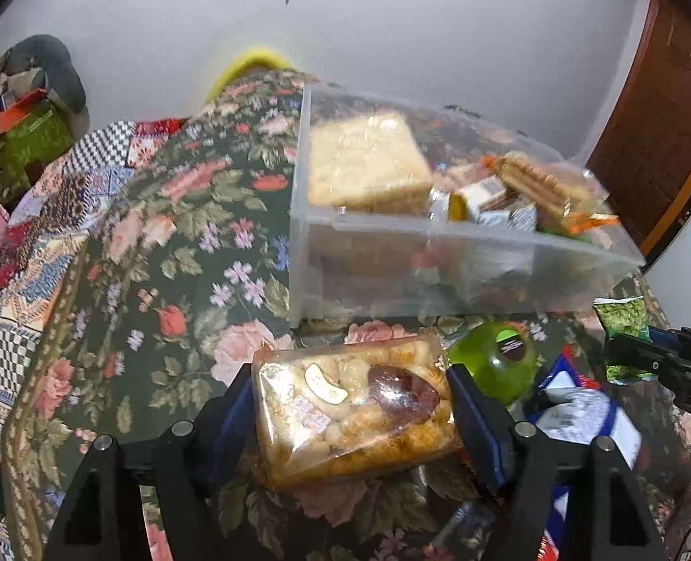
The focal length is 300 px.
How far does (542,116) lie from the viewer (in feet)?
4.336

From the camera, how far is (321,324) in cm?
15.9

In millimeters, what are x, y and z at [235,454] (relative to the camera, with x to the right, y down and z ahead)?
(-33, 52, 75)

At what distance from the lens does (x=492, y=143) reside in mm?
231

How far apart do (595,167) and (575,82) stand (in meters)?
0.635

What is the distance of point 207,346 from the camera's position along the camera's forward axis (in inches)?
5.45

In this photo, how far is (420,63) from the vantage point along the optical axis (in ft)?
3.546

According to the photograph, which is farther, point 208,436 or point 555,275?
point 555,275

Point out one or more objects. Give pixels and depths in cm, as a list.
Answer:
- green ball-shaped container (494, 362): 11.7 cm

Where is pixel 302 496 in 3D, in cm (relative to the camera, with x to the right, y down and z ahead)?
(-1.9, 9.2, 10.5)

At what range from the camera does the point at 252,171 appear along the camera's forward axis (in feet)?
0.784

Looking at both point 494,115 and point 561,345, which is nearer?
point 561,345

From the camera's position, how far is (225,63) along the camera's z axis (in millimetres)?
940

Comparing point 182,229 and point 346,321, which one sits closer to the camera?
point 346,321

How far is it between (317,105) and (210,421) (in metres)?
0.211

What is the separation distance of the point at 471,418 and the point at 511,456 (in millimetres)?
21

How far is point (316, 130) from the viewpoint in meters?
0.156

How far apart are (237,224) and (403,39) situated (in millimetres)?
1322
